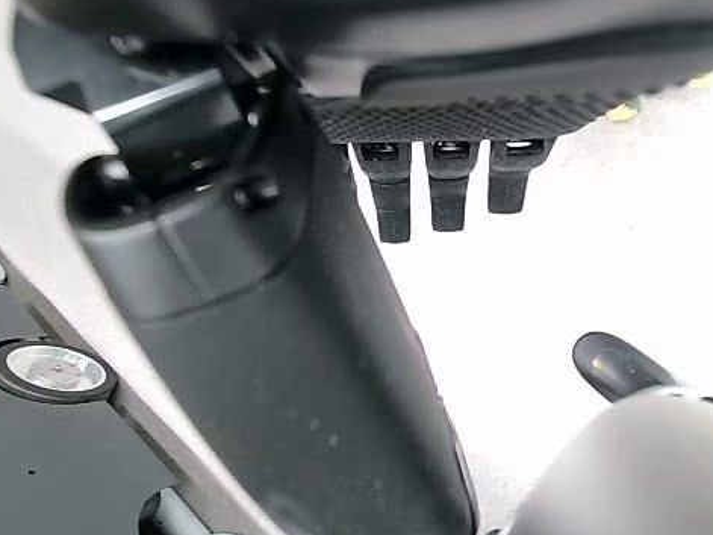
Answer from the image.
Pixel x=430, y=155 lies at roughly 0.117 metres from the camera.
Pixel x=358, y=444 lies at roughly 0.074 metres from the camera.
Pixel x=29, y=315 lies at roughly 1.067 metres from the camera.
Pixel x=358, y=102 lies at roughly 0.057 metres from the camera.
